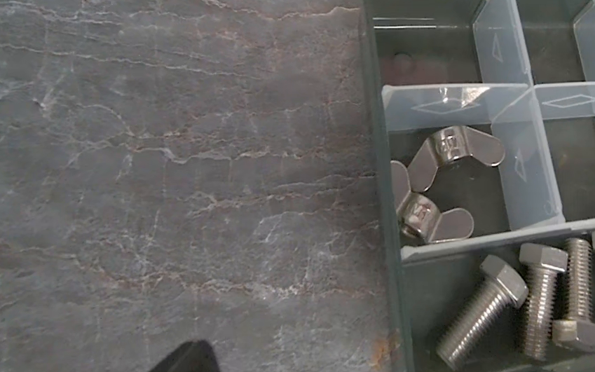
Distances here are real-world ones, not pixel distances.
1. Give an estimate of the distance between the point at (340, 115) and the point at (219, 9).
approx. 8.6cm
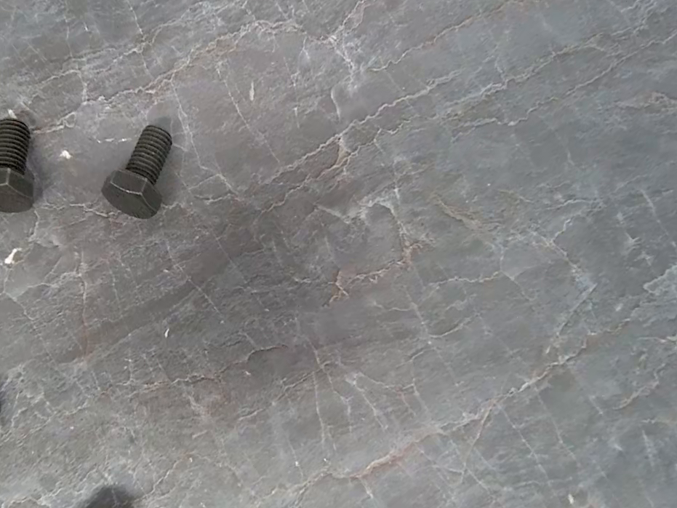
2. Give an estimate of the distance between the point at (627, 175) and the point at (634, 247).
approx. 3.0cm
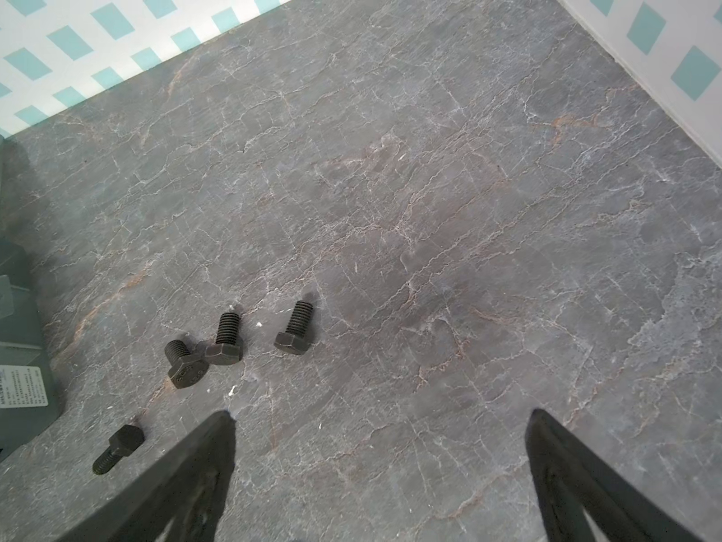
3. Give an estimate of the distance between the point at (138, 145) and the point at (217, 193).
approx. 13.8cm
